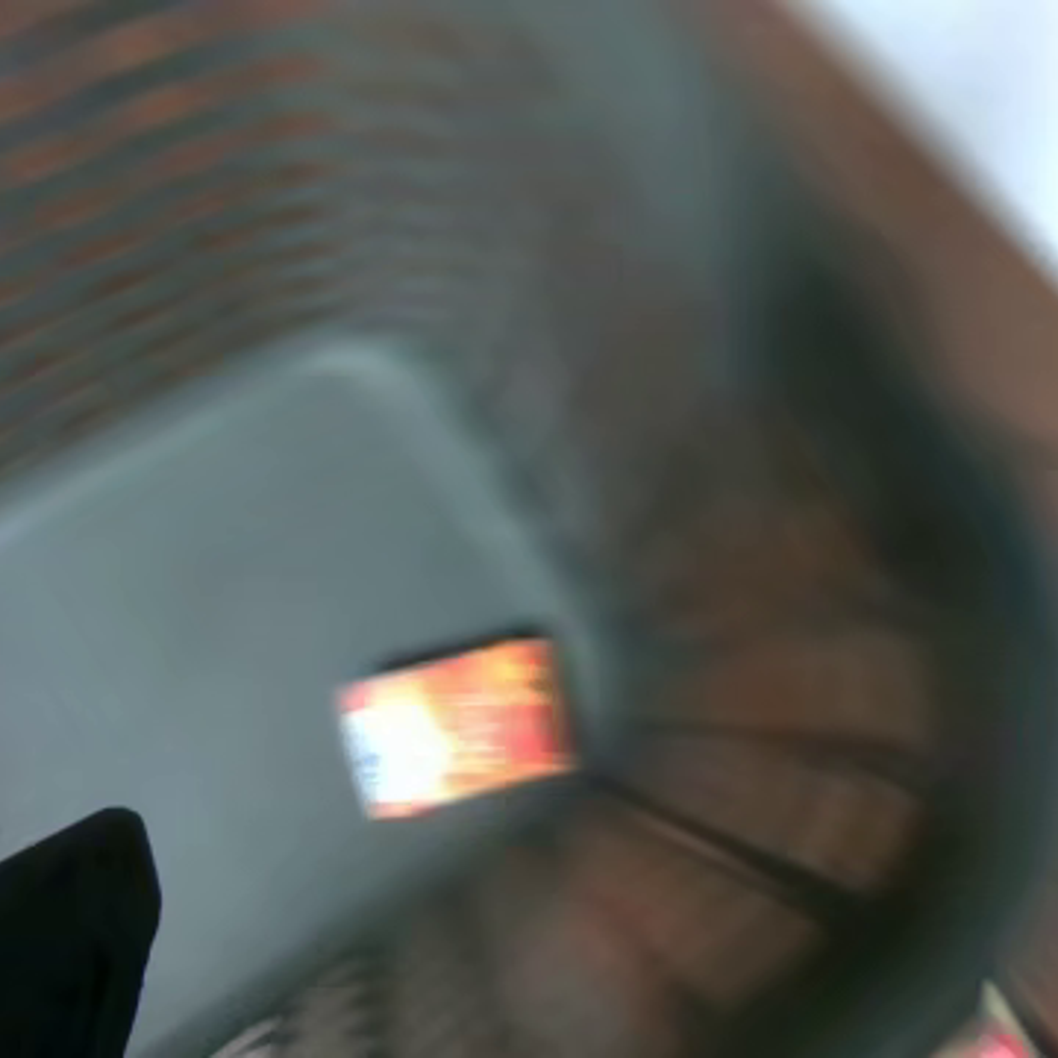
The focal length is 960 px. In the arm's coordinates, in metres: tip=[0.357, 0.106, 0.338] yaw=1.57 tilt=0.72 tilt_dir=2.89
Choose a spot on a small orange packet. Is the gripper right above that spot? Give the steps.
Small orange packet: pixel (454, 730)
Where the gripper would land: (439, 784)
Offset right in the picture ≈ 0.005 m
Offset up in the picture ≈ 0.021 m
Picture right, in the arm's axes = (cos(yaw), sin(yaw)) = (cos(1.57), sin(1.57)) = (0.001, 1.000)
Picture up, in the arm's axes = (-sin(yaw), cos(yaw)) = (-1.000, 0.001)
Move = offset right × picture right + offset up × picture up = 0.005 × (0.001, 1.000) + 0.021 × (-1.000, 0.001) = (-0.021, 0.005) m
New position = tip + move = (0.357, 0.106) + (-0.021, 0.005) = (0.336, 0.111) m
Length of the move = √((-0.021)² + 0.005²) = 0.022 m
Lined up (within 0.02 m)? 0.022 ≥ 0.02, so no
